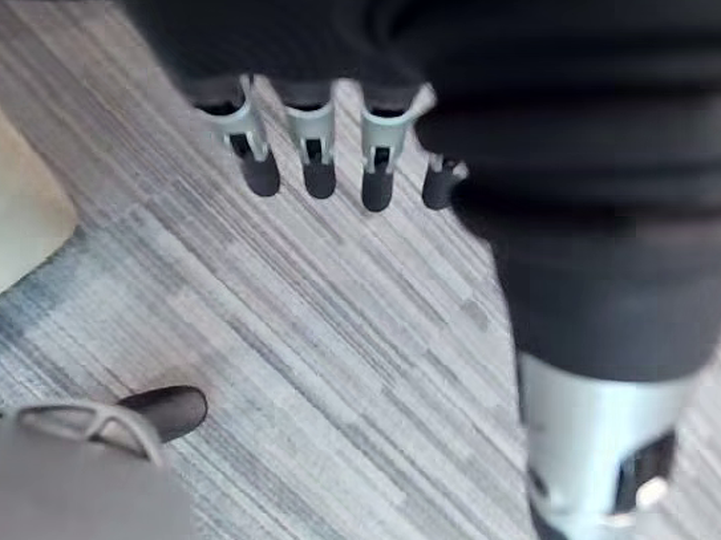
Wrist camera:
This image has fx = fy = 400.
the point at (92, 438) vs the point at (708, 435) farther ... the point at (708, 435)
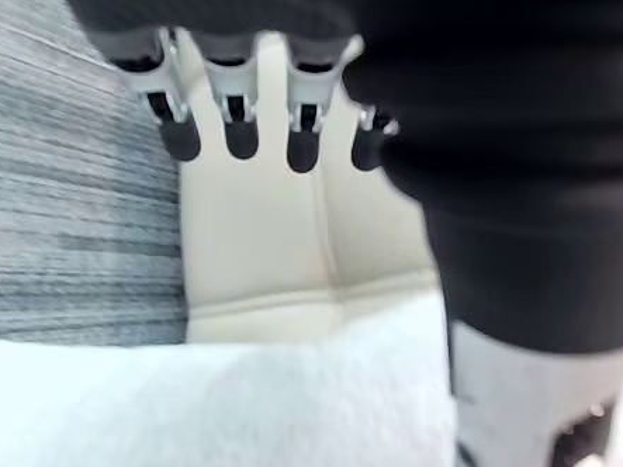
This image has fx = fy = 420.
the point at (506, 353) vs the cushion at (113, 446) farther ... the cushion at (113, 446)
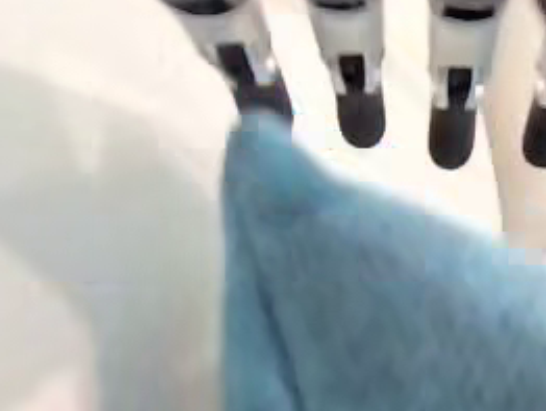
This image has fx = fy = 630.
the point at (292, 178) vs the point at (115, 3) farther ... the point at (115, 3)
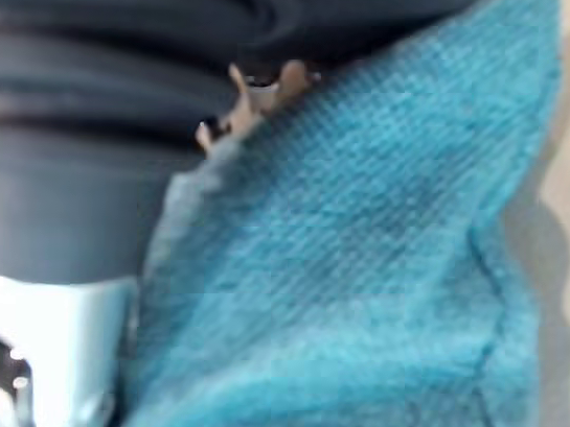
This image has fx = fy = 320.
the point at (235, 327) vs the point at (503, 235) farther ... the point at (503, 235)
